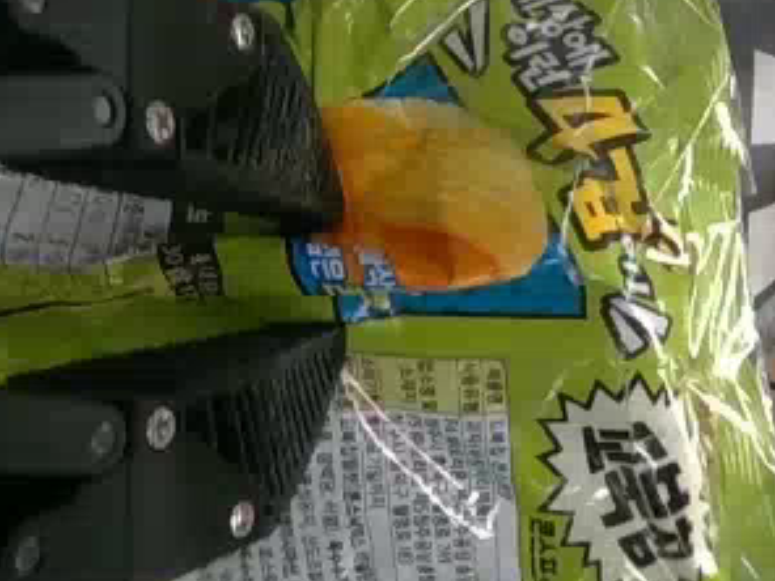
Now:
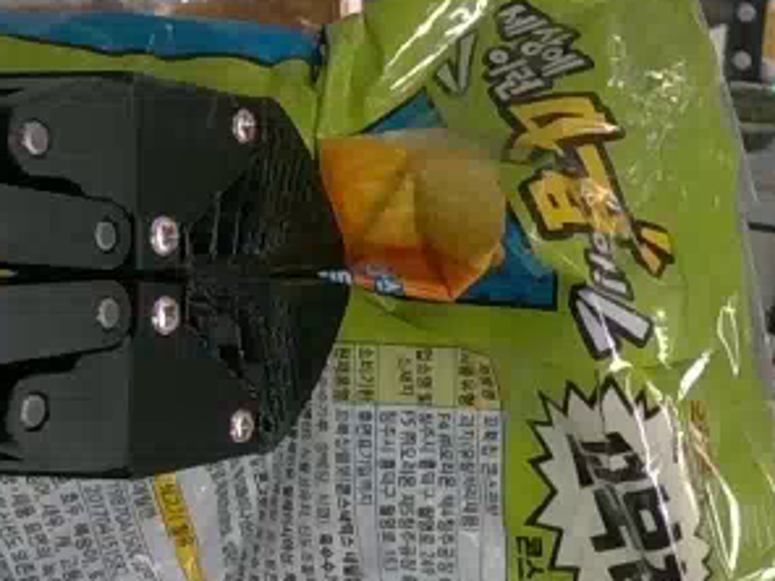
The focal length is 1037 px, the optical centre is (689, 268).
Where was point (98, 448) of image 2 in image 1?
on the gripper
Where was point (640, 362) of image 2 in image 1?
moved
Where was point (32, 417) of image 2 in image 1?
on the gripper
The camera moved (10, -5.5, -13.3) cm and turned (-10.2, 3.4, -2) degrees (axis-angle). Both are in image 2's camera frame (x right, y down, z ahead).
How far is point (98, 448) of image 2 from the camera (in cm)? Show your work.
In image 1: it moves with the camera, so can't triangulate
Estimated depth: about 12.0 cm
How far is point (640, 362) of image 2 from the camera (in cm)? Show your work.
In image 1: it moved, so can't triangulate
Estimated depth: about 18.4 cm
